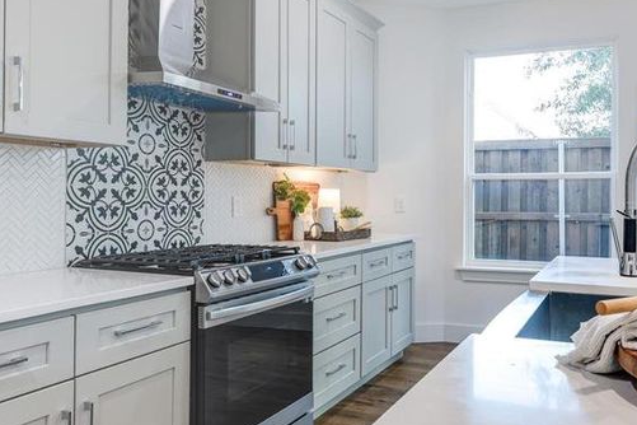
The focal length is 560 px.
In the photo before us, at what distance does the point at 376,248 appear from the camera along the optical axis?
350 centimetres

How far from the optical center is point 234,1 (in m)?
2.93

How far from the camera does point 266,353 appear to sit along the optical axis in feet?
7.83

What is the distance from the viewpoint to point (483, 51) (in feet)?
14.5

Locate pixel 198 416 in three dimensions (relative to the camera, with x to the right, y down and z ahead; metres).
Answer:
(-0.42, 0.73, 2.09)

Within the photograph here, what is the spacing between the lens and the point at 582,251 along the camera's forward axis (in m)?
4.11

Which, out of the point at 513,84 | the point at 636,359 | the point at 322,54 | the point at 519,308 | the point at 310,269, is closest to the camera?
the point at 636,359

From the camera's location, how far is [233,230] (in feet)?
10.9

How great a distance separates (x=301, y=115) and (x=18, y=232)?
1631mm

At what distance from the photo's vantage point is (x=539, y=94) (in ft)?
14.0

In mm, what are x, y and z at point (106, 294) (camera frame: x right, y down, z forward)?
(-624, 244, 1777)

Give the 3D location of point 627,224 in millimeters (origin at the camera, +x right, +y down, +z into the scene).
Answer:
(1150, 45, 1954)

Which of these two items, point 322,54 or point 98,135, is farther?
point 322,54

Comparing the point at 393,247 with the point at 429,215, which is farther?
the point at 429,215

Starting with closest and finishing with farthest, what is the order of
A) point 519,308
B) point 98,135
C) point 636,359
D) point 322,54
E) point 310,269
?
point 636,359, point 519,308, point 98,135, point 310,269, point 322,54

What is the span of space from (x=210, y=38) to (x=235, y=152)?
24.5 inches

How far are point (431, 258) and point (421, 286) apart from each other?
0.80 feet

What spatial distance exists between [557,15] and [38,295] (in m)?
3.96

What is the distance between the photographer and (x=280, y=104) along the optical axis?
3.05 meters

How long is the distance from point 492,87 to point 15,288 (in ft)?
12.2

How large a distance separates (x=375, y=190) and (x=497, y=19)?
1.69 metres

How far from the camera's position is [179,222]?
293cm

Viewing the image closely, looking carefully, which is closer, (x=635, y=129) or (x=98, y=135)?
(x=98, y=135)
